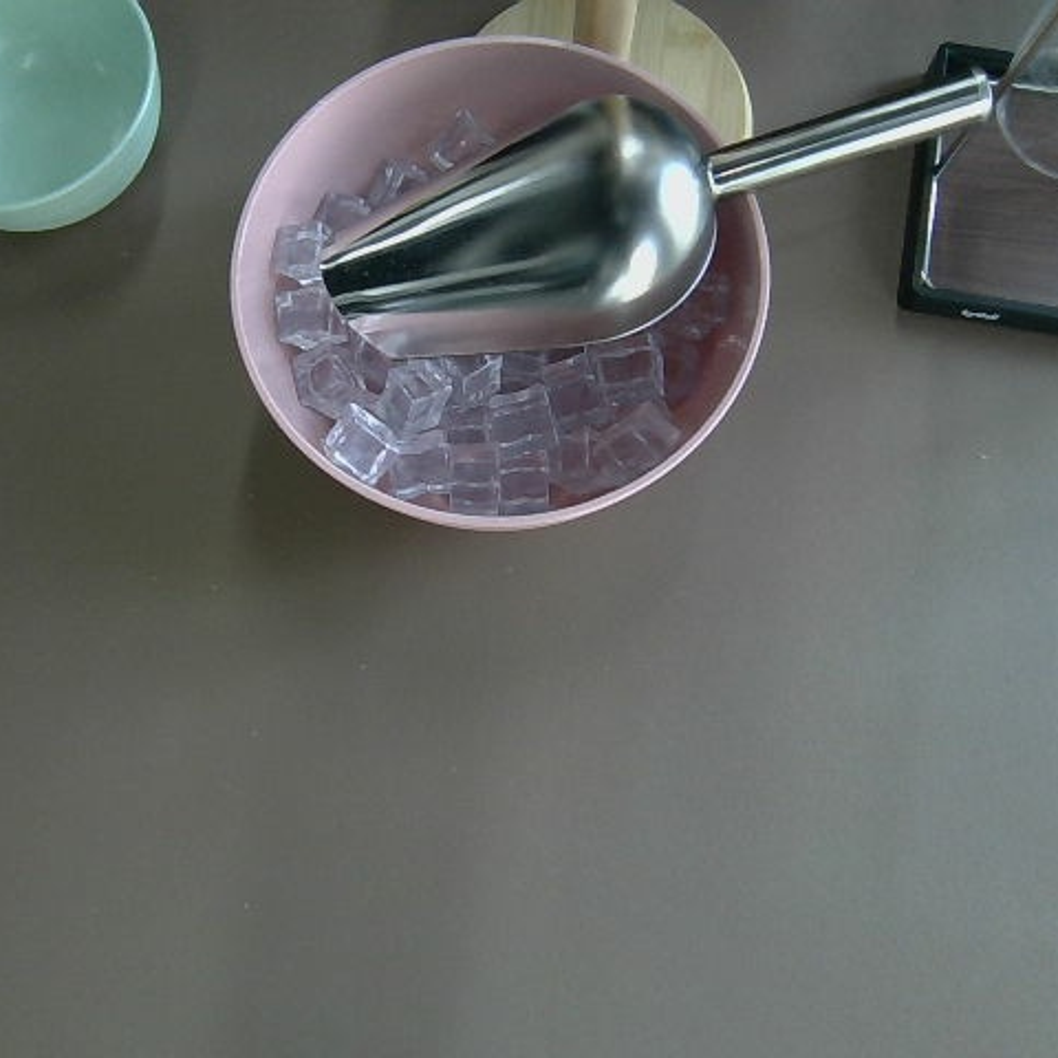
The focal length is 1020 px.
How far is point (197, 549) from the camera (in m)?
0.456
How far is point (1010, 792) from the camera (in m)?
0.410
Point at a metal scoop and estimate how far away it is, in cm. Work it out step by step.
Position in the image: (578, 232)
Edges: (609, 97), (705, 271)
Size in pixels = √((705 - 609)² + (271 - 97)²) = 199 px
Actual size ≈ 7.2 cm
Distance = focal length × actual size / size in pixels = 1020 × 7.2 / 199 = 36.9 cm
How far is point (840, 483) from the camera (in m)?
0.445
